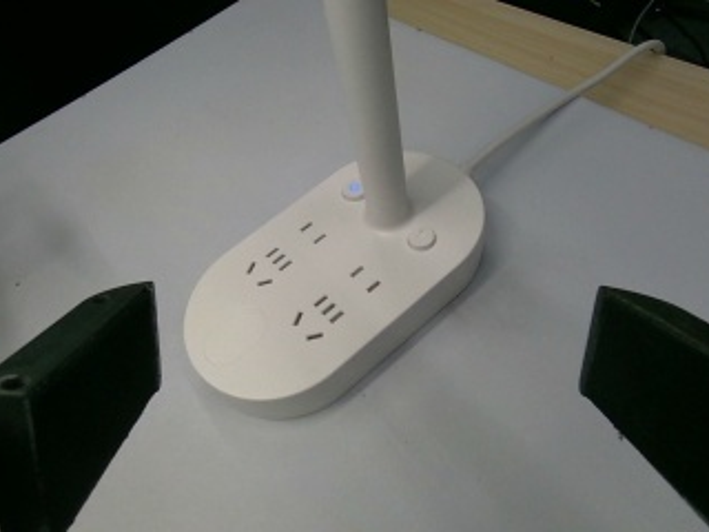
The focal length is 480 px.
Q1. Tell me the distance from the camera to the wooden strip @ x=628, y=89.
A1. About 33.9 cm

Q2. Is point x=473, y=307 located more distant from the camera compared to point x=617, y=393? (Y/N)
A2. Y

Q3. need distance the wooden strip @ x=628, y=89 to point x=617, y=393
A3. About 32.0 cm

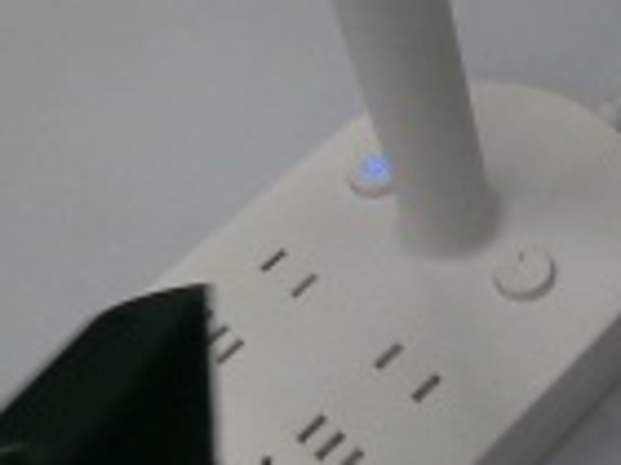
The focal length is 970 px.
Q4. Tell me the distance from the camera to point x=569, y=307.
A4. About 21.6 cm

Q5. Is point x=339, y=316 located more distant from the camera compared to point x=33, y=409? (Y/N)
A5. Y

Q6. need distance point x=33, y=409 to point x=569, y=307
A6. About 15.9 cm

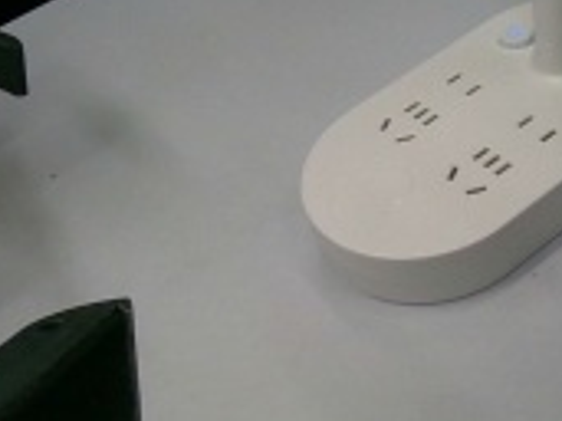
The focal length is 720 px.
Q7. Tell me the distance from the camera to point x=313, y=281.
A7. About 30.0 cm

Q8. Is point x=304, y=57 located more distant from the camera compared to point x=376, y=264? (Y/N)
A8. Y

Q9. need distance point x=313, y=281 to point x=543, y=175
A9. About 10.3 cm

